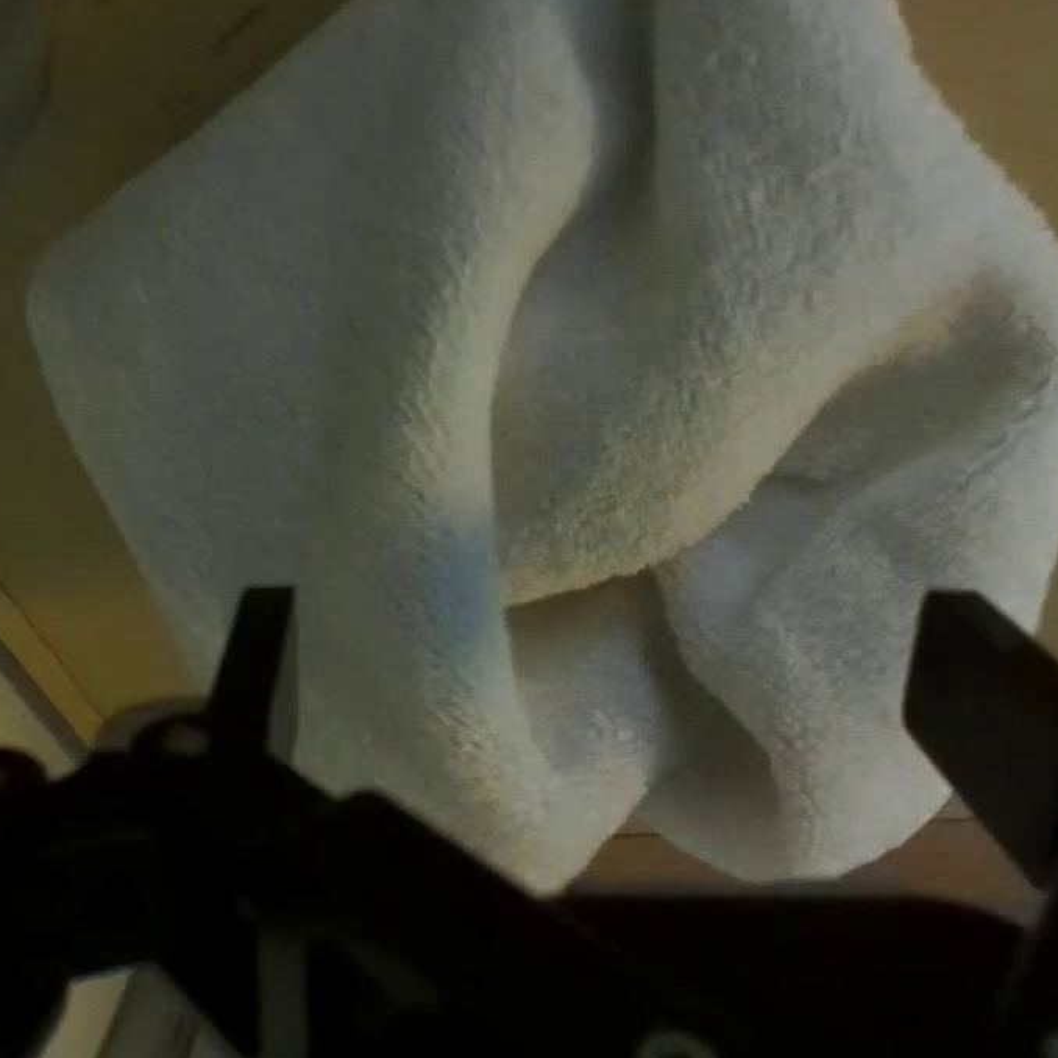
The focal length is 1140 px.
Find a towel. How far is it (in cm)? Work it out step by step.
Pixel: (565, 344)
Endpoints: (336, 14), (881, 851)
Size in the image = √((881 - 336)² + (851 - 14)²) = 999 px
True size ≈ 18.5 cm
Depth = focal length × true size / size in the image = 1140 × 18.5 / 999 = 21.1 cm
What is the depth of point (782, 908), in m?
0.094
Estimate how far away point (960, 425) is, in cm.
20.0
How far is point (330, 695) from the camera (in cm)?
22.1
